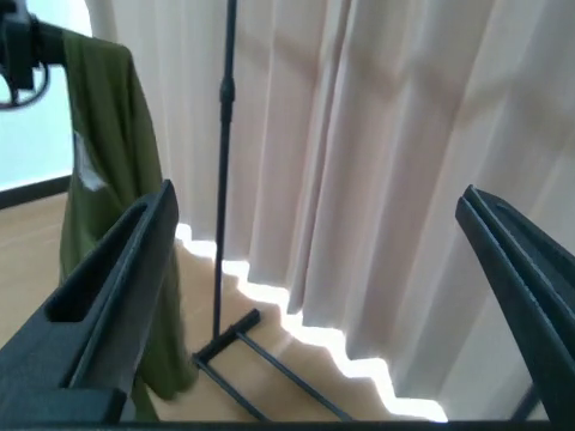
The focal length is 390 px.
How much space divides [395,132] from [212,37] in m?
0.54

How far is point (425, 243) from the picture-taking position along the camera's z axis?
0.91 m

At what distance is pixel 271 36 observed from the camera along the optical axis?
91.0 cm

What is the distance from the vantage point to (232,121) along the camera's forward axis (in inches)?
44.54

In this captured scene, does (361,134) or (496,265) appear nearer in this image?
(496,265)

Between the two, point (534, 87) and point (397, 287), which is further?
point (397, 287)

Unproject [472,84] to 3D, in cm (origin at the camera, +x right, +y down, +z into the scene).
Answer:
(34.2, -24.3, 71.4)

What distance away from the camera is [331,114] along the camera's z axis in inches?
35.85

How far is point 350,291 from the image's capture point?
1126 mm

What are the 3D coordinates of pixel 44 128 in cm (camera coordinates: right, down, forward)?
(-112.1, -40.2, 180.6)

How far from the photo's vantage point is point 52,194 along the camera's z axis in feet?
6.11

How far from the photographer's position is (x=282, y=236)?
46.66 inches

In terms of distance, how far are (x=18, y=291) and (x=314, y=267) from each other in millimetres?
1029

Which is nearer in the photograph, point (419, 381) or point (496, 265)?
point (496, 265)

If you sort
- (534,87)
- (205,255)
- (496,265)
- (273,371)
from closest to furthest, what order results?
(496,265), (534,87), (273,371), (205,255)

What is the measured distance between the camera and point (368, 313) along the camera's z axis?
1078 millimetres

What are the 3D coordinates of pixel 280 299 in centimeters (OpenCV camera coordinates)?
(-2.2, 28.0, 130.4)

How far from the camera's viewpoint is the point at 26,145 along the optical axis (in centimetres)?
179.4

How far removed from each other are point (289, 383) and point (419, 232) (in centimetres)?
55.9

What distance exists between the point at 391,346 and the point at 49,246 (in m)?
1.33

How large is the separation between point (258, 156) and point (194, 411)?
710 mm

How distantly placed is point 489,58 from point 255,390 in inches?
37.89

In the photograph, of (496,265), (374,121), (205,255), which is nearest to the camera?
(496,265)
